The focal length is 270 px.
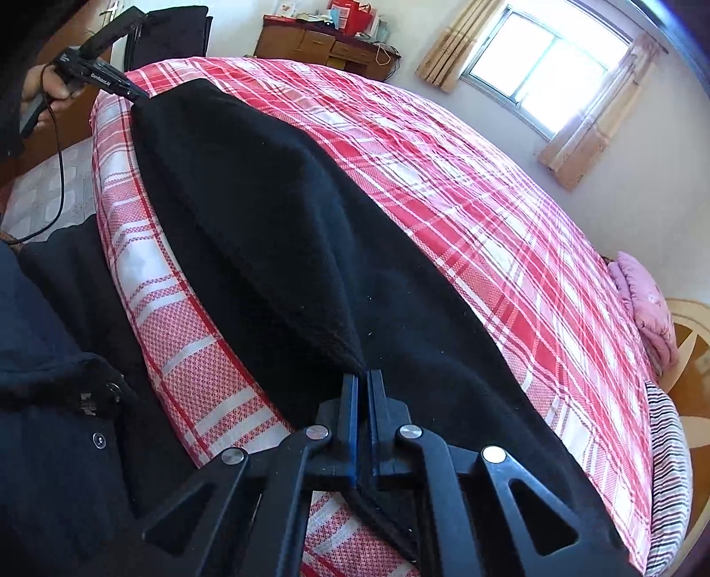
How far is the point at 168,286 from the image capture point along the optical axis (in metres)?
0.147

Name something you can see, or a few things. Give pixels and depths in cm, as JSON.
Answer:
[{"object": "pants", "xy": [266, 221], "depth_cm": 17.2}]

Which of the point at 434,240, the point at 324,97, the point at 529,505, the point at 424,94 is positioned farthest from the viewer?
the point at 424,94

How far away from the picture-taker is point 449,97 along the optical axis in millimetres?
1770

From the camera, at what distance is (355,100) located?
0.500m

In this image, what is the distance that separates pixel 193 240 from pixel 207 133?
0.147 m

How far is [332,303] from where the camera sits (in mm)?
144

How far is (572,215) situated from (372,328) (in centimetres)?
233.4

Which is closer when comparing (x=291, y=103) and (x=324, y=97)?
(x=291, y=103)

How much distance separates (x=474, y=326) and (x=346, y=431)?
5.57 inches

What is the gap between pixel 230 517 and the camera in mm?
44

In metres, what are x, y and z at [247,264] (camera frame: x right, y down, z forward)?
(-0.069, -0.026, 0.160)

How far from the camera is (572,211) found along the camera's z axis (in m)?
1.563

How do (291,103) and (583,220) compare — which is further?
(583,220)

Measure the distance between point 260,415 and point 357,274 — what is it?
103 mm

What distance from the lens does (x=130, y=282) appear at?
137 mm

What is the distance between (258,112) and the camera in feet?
0.792

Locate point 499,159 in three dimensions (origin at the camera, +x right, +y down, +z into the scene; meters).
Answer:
(0.555, -0.570, 0.845)
